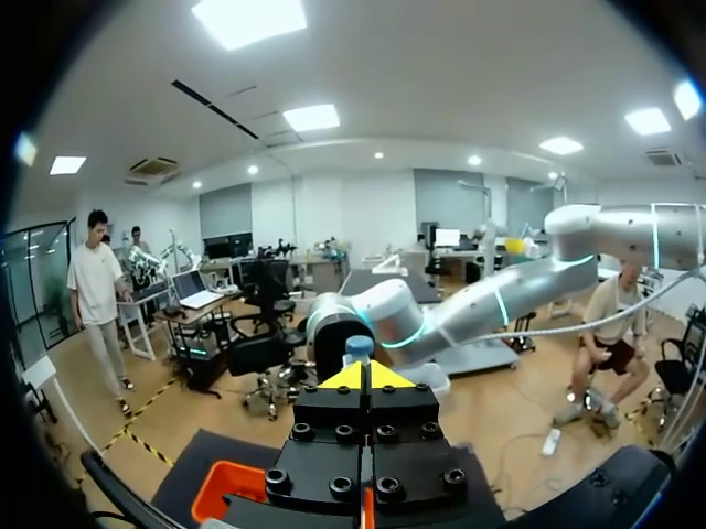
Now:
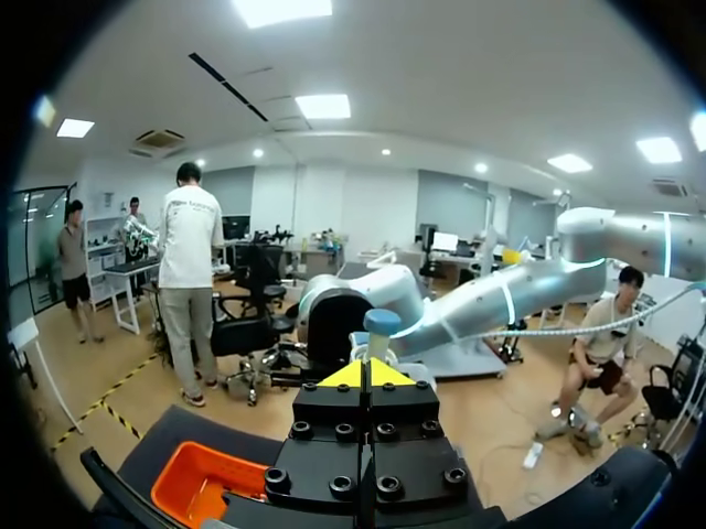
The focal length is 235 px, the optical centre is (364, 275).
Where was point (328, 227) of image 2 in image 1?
[330, 236]
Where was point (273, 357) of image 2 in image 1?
[289, 371]
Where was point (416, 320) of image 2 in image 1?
[416, 329]
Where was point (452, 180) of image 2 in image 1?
[448, 175]
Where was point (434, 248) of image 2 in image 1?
[437, 245]
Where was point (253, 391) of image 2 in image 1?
[272, 406]
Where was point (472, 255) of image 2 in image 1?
[476, 248]
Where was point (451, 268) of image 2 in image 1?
[456, 263]
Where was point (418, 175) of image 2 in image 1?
[414, 174]
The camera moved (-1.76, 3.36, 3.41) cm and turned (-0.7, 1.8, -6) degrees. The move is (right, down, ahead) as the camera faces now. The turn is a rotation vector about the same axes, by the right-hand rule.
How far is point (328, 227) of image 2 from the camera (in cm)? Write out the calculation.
Same point in image 1: (330, 236)
Lens distortion: small
Corrected for the turn = (330, 236) rotated by (0.7, -1.8, 6) degrees = (327, 229)
Shift in y = 229 − 227 = 2 px, too small to triangulate
Depth by eye ≈ 474.0 cm
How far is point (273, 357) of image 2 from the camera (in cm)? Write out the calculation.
Same point in image 1: (289, 371)
Lens distortion: too large to triangulate
Depth by eye ≈ 186.1 cm
